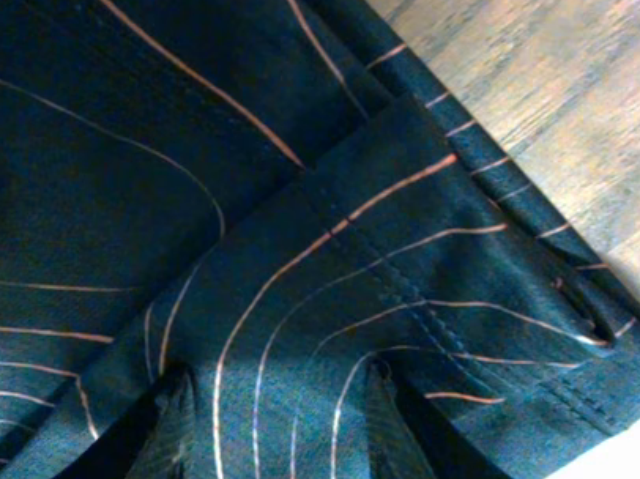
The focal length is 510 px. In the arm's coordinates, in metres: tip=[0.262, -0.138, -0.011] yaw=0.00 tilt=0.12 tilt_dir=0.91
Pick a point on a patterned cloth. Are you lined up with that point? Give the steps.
Patterned cloth: pixel (139, 174)
Where the gripper would land: (272, 384)
Error right in the picture ≈ -0.023 m
Error up in the picture ≈ 0.042 m
Picture right, in the arm's axes = (cos(yaw), sin(yaw)) = (cos(0.00), sin(0.00)) = (1.000, 0.000)
Picture up, in the arm's axes = (-sin(yaw), cos(yaw)) = (0.000, 1.000)
Move = error right × picture right + error up × picture up = -0.023 × (1.000, 0.000) + 0.042 × (0.000, 1.000) = (-0.023, 0.042) m
Target = tip + move = (0.262, -0.138) + (-0.023, 0.042) = (0.239, -0.096) m
Distance to move = √((-0.023)² + 0.042²) = 0.048 m
Lined up (within 0.02 m)? 0.048 ≥ 0.02, so no
